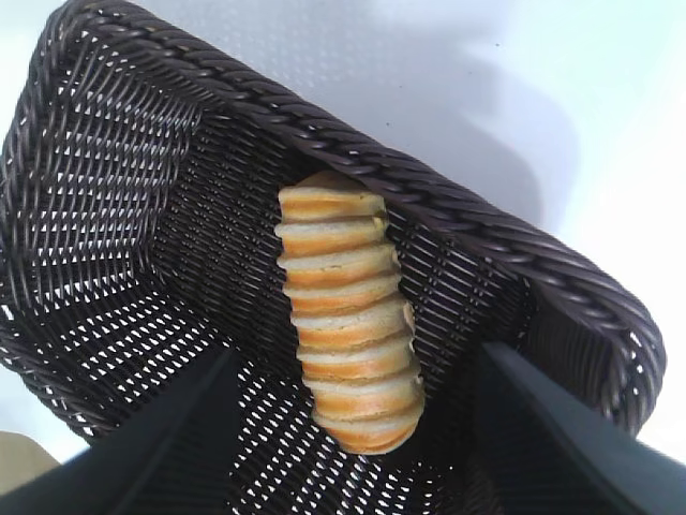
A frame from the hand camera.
> Check whether the distance from the camera to the basket seen at (472, 235) is below 9 cm. True or false?
False
> Check whether the distance from the camera to the long bread seen at (343, 334) is below 40 cm. True or false?
True
> Check whether the distance from the camera to the spot at pixel (569, 358) is below 10 cm. True or false?
False
> Check whether the distance from the camera to the spot at pixel (495, 413) is below 15 cm. True or false?
True
